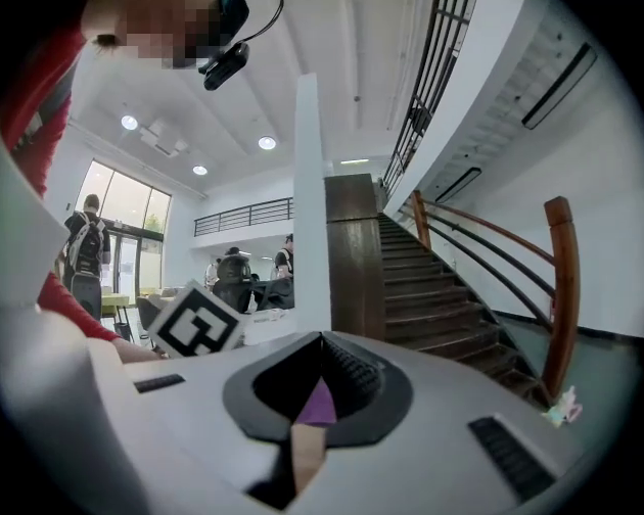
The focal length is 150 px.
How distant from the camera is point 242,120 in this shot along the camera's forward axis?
3408 millimetres

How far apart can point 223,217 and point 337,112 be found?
5.254 m

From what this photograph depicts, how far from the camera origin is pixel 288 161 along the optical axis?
4948mm

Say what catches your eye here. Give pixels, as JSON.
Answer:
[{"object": "cloth", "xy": [319, 403]}]

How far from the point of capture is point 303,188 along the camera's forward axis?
443mm

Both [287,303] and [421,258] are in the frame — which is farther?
[421,258]

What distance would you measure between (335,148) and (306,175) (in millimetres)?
5489

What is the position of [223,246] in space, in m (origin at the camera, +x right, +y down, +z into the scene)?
(-3.576, -0.386, 5.059)

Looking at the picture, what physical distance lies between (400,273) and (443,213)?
2132 millimetres

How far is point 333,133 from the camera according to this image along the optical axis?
4476mm

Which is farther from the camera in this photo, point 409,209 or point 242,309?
point 409,209

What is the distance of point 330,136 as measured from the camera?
14.907ft

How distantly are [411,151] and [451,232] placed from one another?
1810 millimetres

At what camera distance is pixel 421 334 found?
1.001 metres

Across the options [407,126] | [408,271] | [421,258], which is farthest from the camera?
[407,126]

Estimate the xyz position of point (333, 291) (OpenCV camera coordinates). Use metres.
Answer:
(0.031, 0.090, 0.400)

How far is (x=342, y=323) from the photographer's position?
1.270 ft

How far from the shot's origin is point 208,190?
5377 millimetres
